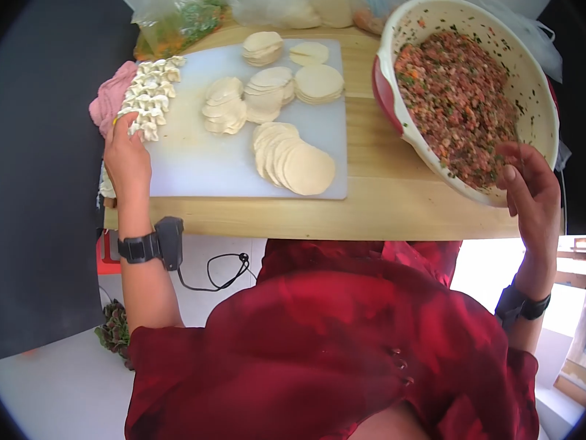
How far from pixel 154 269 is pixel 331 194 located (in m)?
0.27

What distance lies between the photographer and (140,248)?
24.5 centimetres

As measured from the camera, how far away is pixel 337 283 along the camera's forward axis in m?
0.20

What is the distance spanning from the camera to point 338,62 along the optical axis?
0.31m

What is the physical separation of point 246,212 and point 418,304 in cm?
25.3

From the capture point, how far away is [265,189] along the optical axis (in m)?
0.31

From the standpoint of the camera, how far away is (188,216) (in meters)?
0.34

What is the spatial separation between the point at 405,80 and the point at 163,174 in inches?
15.79

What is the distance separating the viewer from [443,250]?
18.01 inches

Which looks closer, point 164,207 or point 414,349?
point 414,349

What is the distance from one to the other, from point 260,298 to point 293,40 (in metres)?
0.42

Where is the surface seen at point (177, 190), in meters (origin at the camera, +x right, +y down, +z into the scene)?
(-0.185, -0.047, 0.328)

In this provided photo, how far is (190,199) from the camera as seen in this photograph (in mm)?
333

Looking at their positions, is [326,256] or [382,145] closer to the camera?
[382,145]

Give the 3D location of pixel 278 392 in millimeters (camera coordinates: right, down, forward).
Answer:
(-11, 131, 135)

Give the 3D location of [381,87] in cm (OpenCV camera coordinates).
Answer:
(9.5, -14.3, 20.1)

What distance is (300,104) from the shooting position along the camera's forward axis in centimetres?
31.2

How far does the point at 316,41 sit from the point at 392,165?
26.7 centimetres

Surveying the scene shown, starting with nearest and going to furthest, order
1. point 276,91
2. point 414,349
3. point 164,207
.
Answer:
point 414,349 < point 276,91 < point 164,207

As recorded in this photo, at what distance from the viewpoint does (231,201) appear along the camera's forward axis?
0.32 metres

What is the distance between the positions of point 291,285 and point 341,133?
22.1cm

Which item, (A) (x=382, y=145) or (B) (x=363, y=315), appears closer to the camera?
(B) (x=363, y=315)

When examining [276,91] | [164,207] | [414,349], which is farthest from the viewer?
[164,207]
